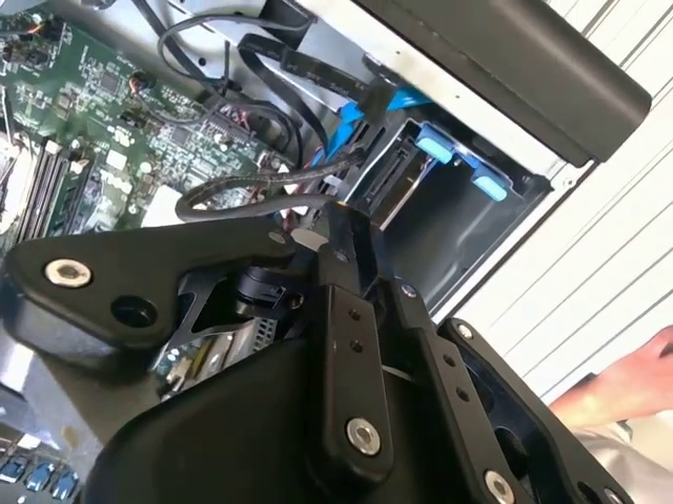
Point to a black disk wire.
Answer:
(251, 181)

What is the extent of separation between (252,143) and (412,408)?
0.270 m

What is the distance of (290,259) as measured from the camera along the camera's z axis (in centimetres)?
11.0

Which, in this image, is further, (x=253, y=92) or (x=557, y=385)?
(x=557, y=385)

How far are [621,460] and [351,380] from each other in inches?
30.85

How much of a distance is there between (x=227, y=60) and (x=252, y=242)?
9.01 inches

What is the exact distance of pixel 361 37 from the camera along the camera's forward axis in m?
0.149

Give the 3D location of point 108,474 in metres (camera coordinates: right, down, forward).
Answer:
(-0.028, 0.028, 0.052)

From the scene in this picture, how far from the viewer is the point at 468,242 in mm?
223

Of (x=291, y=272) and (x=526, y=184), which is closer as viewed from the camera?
(x=291, y=272)

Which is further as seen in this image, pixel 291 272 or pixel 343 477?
pixel 291 272

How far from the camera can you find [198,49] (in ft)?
0.980

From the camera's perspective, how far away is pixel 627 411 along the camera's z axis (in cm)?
52.9

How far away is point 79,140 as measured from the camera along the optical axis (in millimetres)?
320

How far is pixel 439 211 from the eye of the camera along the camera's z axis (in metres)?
0.268

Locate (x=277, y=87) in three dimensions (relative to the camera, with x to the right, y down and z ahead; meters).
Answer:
(-0.030, -0.085, 0.218)

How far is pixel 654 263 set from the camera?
0.372 metres
